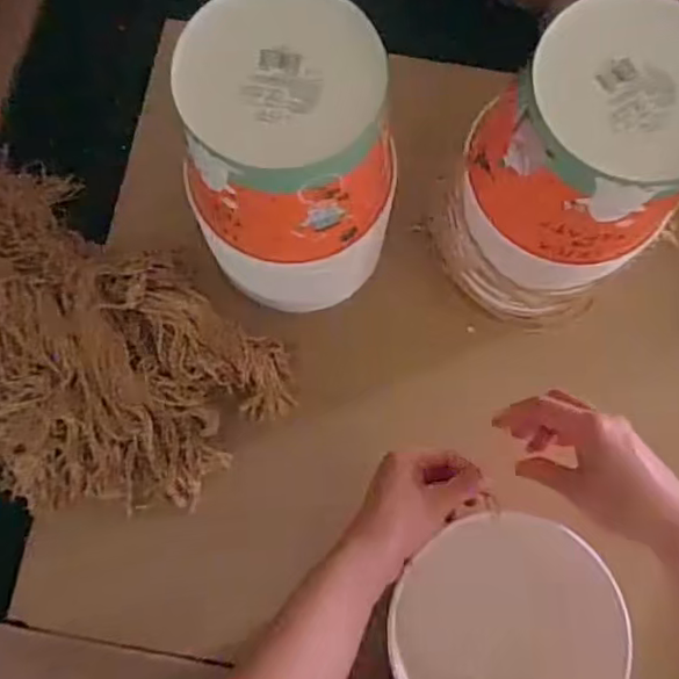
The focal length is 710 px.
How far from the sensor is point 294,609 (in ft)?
1.542

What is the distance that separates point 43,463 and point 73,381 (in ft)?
0.255

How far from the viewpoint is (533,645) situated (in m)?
0.600

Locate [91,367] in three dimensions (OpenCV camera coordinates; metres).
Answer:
(-0.209, 0.022, 0.606)

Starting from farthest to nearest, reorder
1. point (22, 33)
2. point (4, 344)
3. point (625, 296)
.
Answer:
point (22, 33)
point (625, 296)
point (4, 344)

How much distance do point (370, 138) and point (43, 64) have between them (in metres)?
0.495

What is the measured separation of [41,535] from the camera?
635 millimetres

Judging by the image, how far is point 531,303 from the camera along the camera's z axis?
61.4 cm

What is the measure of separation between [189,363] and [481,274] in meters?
0.264

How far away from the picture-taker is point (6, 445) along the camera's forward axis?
0.607 metres

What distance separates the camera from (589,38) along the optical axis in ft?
1.390

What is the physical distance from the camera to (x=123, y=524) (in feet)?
2.084

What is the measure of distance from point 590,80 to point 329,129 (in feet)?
0.540

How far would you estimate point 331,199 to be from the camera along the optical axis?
0.456 metres

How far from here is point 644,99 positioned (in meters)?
0.429

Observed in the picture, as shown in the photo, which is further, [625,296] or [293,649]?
[625,296]

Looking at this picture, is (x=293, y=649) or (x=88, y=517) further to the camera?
(x=88, y=517)

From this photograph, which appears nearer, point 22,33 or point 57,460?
point 57,460

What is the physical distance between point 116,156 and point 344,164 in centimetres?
37.8

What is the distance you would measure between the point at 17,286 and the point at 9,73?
26.8cm

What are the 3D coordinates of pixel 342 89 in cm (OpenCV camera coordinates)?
(0.2, -15.2, 42.4)

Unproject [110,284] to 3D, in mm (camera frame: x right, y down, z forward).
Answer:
(-199, -49, 621)

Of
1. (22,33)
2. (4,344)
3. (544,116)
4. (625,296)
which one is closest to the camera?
(544,116)
